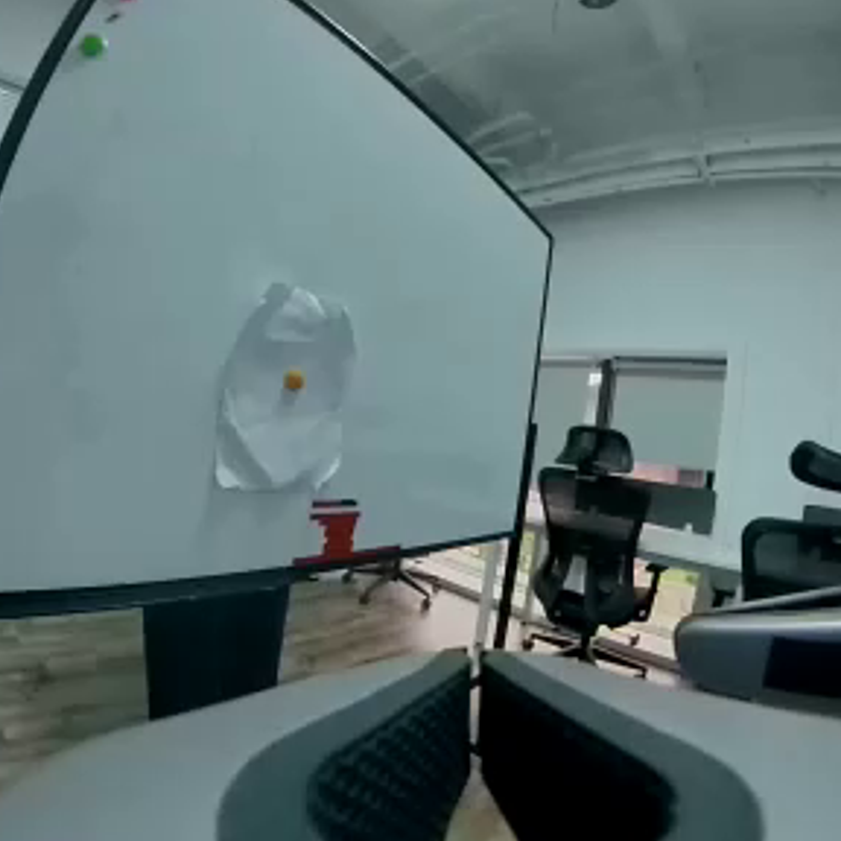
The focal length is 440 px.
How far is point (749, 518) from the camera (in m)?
2.145
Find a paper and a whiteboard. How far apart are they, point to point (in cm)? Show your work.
Paper: pixel (290, 360), depth ≈ 61.0 cm
Whiteboard: pixel (232, 153), depth ≈ 48.7 cm
Gap in the image plane ≈ 27.4 cm
Depth gap = 61.0 - 48.7 = 12.3 cm
Distance = √(gap in the image plane² + depth gap²) = √(27.4² + 12.3²) = 30.0 cm
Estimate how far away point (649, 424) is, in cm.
265.2
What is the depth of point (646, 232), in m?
2.707
